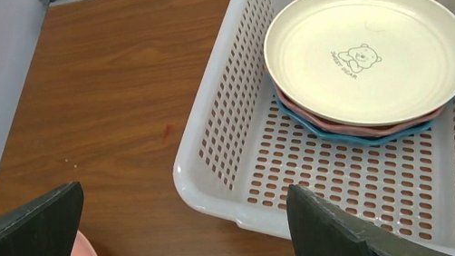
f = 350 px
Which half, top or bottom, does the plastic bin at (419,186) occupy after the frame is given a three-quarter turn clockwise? top
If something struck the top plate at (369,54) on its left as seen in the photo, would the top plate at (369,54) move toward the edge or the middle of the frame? the edge
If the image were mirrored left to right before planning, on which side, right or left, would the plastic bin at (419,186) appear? left
